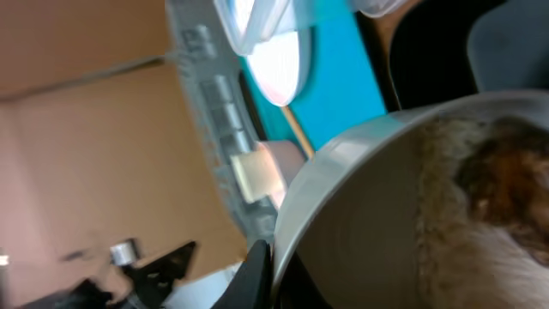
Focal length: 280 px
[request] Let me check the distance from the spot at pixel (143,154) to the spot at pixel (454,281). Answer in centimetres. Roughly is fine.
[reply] approximately 104 centimetres
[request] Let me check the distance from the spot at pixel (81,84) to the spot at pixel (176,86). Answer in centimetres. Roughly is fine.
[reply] approximately 31 centimetres
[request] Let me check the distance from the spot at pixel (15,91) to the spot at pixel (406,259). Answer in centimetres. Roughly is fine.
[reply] approximately 121 centimetres
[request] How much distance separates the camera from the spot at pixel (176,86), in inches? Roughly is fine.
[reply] approximately 40 inches
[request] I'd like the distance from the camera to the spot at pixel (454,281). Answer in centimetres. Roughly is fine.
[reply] approximately 12 centimetres
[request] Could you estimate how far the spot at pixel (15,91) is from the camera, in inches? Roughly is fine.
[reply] approximately 35 inches
